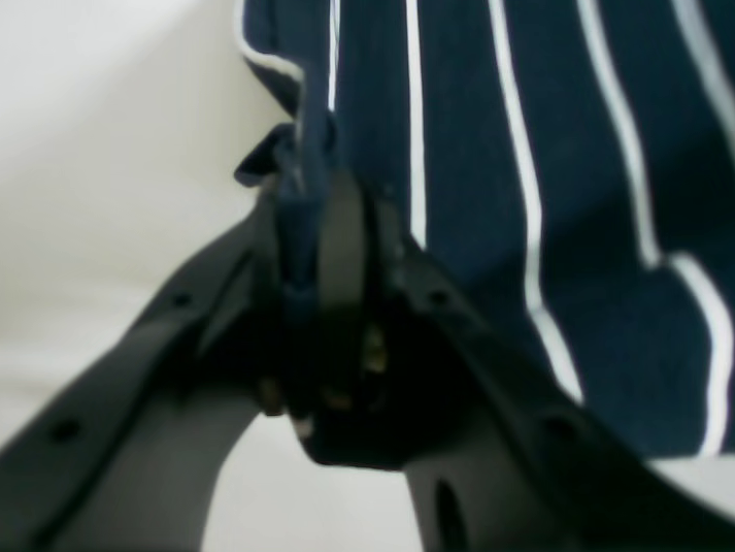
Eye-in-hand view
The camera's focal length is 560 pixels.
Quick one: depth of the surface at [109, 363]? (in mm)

72 millimetres

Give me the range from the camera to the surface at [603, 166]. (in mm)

198 millimetres

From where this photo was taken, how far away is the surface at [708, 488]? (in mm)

212 millimetres

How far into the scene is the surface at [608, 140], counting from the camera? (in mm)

198 millimetres

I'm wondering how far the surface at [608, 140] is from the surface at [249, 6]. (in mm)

145 millimetres

